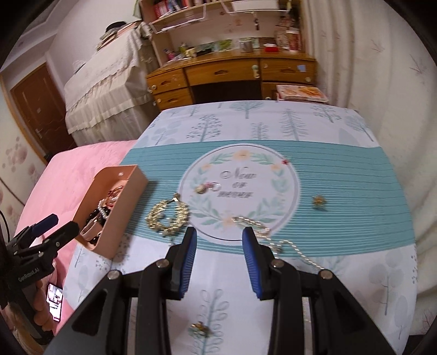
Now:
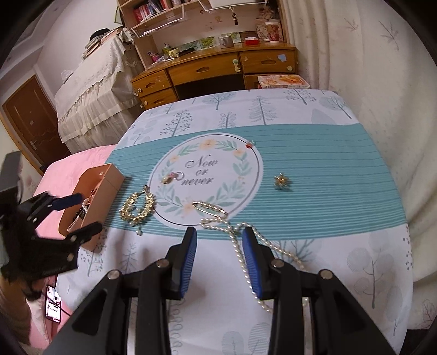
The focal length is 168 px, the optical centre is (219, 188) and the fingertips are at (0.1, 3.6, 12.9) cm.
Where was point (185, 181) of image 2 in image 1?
[221, 192]
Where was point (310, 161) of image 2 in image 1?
[340, 182]
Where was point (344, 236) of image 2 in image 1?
[367, 254]
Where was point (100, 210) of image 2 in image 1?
[121, 216]
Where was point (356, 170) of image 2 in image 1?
[378, 193]
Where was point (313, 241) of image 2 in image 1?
[344, 257]
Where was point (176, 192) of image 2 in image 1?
[212, 203]
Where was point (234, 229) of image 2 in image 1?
[277, 246]
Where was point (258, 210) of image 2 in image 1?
[298, 227]
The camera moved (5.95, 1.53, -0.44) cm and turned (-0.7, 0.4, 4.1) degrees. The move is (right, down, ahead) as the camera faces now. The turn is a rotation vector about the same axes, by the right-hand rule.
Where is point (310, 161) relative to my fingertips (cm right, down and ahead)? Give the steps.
In image 1: (340, 182)
Lens distortion: too large to triangulate
Estimated depth: about 23.6 cm
Right of the camera: about 14.5 cm
Down from the camera: about -4.3 cm
From the fingertips = (right, down, depth) - fingertips = (14.5, -4.3, 23.6) - (0.1, 3.6, 12.9) = (14.4, -7.9, 10.7) cm
If I closed now, would that point be between the fingertips? no
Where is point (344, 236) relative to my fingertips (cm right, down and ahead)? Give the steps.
In image 1: (367, 254)
Lens distortion: too large to triangulate
Estimated depth: about 15.8 cm
Right of the camera: about 15.4 cm
Down from the camera: about 6.0 cm
From the fingertips = (right, down, depth) - fingertips = (15.4, 6.0, 15.8) - (0.1, 3.6, 12.9) = (15.3, 2.4, 2.9) cm
If I closed now, would that point be between the fingertips? no
